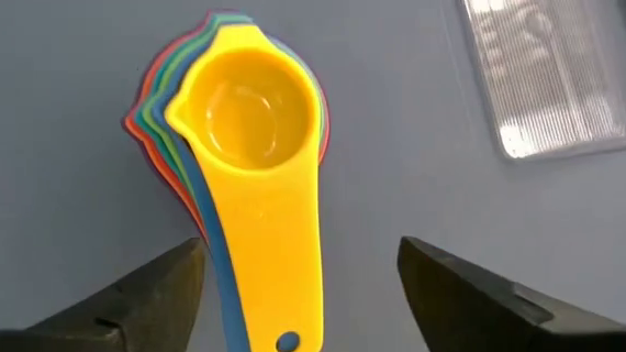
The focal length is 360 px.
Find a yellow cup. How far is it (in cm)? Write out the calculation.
Position in the image: (256, 154)
Edge pixels: (216, 34), (322, 326)
Size in the image = √((322 − 216)² + (326 − 34)²) = 311 px
Real size ≈ 11.7 cm
Depth = focal length × real size / size in the image = 360 × 11.7 / 311 = 13.5 cm
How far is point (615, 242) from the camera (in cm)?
25.9
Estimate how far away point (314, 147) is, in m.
0.13
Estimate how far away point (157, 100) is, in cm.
13.1
